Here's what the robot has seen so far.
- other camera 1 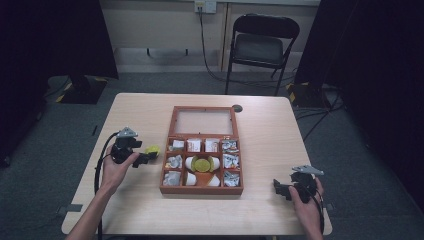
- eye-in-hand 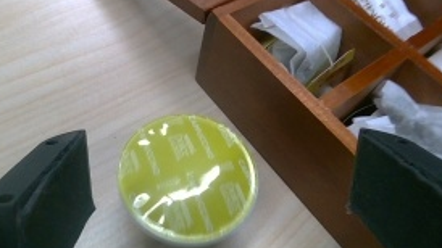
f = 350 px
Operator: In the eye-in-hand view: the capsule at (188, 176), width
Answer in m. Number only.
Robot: 0.052
